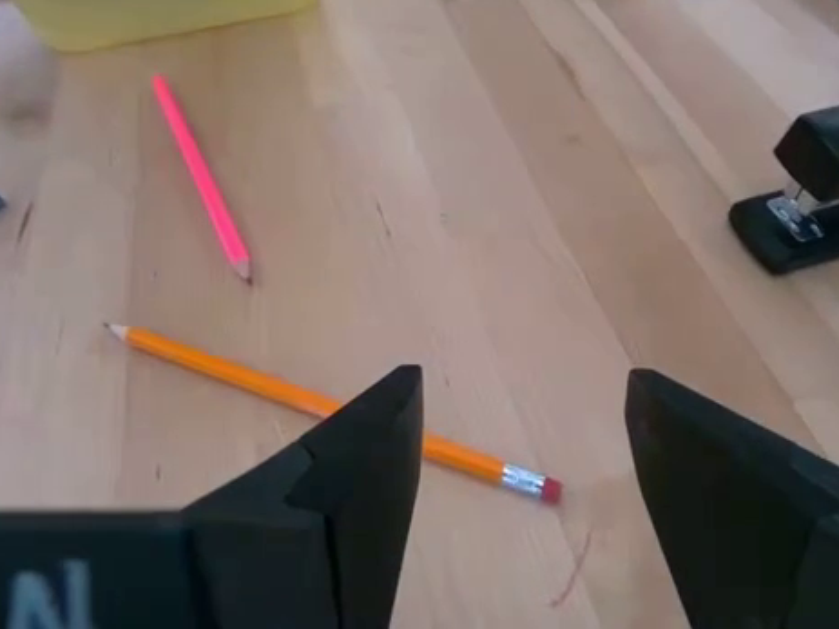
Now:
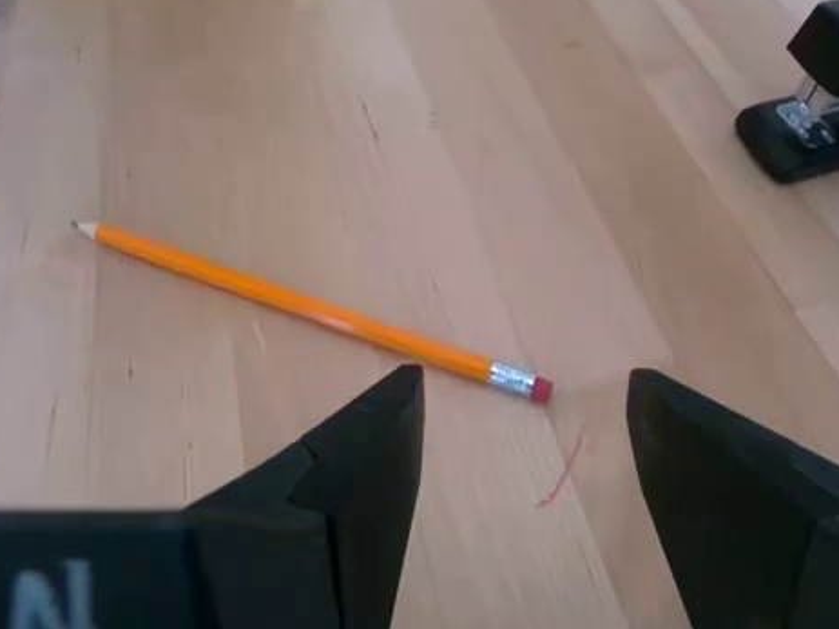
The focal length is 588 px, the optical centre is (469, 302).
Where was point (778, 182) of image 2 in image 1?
[772, 273]
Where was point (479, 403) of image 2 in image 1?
[491, 502]
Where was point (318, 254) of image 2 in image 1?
[335, 353]
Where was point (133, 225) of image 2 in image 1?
[161, 326]
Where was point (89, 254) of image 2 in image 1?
[120, 355]
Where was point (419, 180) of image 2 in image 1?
[430, 277]
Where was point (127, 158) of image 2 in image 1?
[155, 259]
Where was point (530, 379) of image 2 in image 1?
[540, 480]
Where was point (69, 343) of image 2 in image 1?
[101, 445]
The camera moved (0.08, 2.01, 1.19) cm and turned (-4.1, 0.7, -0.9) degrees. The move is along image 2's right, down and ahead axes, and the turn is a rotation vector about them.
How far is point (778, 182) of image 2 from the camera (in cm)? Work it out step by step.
In image 1: (772, 273)
Lens distortion: small
With the camera's turn undone = (772, 273) rotated by (4.1, -0.7, 0.9) degrees = (765, 236)
Parallax in y = 236 − 182 = 54 px
Pixels from centre = 236 − 302 = -66 px
Depth = (focal length × move down − pixels from centre × move ahead) / parallax = (588 × 2.01 − (-66) × 1.19) / 54 = (1181.88 − (-78.54)) / 54 = 1260.42 / 54 = 23.3 cm
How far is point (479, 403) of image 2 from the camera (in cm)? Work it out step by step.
In image 1: (491, 502)
Lens distortion: small
With the camera's turn undone = (491, 502) rotated by (4.1, -0.7, 0.9) degrees = (481, 456)
Parallax in y = 456 − 403 = 53 px
Pixels from centre = 456 − 302 = 154 px
Depth = (focal length × move down − pixels from centre × move ahead) / parallax = (588 × 2.01 − 154 × 1.19) / 53 = (1181.88 − 183.26) / 53 = 998.62 / 53 = 18.8 cm
